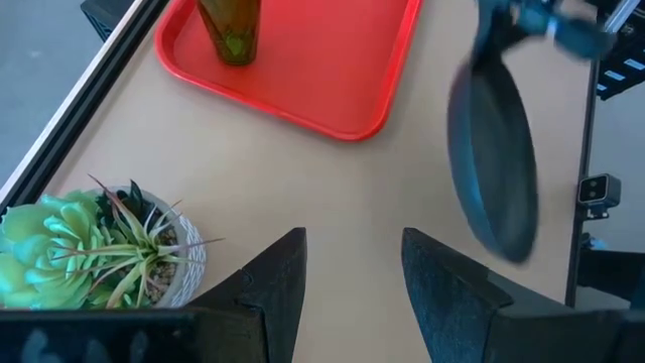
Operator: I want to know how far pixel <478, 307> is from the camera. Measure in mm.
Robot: about 62 mm
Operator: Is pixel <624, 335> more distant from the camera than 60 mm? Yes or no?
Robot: no
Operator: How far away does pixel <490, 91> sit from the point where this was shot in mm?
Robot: about 396 mm
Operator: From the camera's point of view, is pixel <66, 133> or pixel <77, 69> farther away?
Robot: pixel <77, 69>
